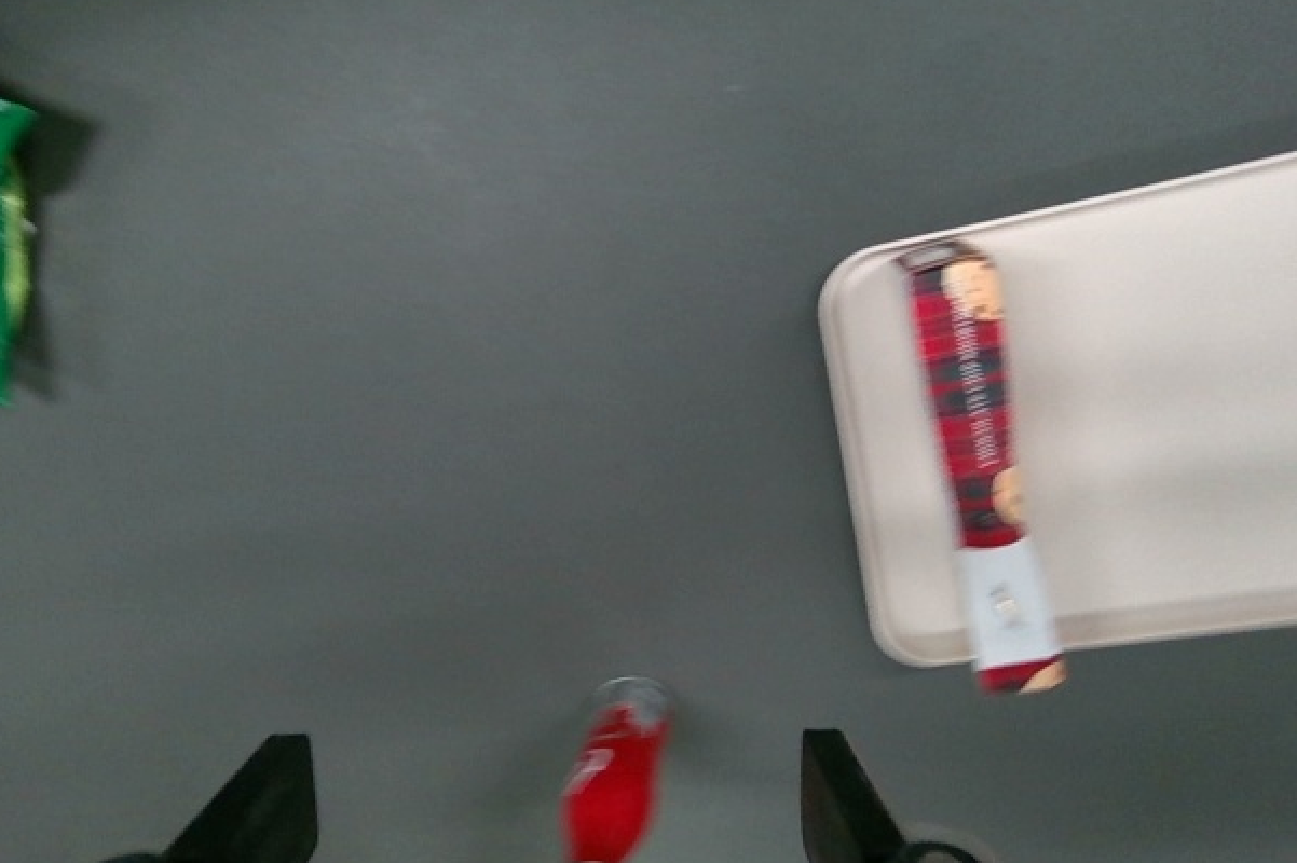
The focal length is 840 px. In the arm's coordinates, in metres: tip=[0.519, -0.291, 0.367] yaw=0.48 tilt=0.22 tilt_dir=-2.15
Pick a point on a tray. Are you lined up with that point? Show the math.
Tray: pixel (1147, 413)
Going straight down, the gripper lands at: (703, 391)
Offset right in the image ≈ 0.251 m
Offset up in the image ≈ -0.005 m
Image right, in the arm's axes = (cos(yaw), sin(yaw)) = (cos(0.48), sin(0.48)) = (0.887, 0.462)
Image up, in the arm's axes = (-sin(yaw), cos(yaw)) = (-0.462, 0.887)
Move = offset right · image right + offset up · image up = 0.251 · (0.887, 0.462) + (-0.005) · (-0.462, 0.887) = (0.225, 0.112) m
Goal = tip + move = (0.519, -0.291) + (0.225, 0.112) = (0.744, -0.179) m
Distance to move = √(0.225² + 0.112²) = 0.251 m
Lined up (within 0.02 m)? 0.251 ≥ 0.02, so no
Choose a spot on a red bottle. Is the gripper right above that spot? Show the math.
Red bottle: pixel (611, 803)
Going straight down, the gripper lands at: (703, 391)
Offset right in the image ≈ -0.034 m
Offset up in the image ≈ -0.200 m
Image right, in the arm's axes = (cos(yaw), sin(yaw)) = (cos(0.48), sin(0.48)) = (0.887, 0.462)
Image up, in the arm's axes = (-sin(yaw), cos(yaw)) = (-0.462, 0.887)
Move = offset right · image right + offset up · image up = -0.034 · (0.887, 0.462) + (-0.200) · (-0.462, 0.887) = (0.062, -0.193) m
Goal = tip + move = (0.519, -0.291) + (0.062, -0.193) = (0.581, -0.484) m
Distance to move = √(0.062² + (-0.193)²) = 0.203 m
Lined up (within 0.02 m)? 0.203 ≥ 0.02, so no
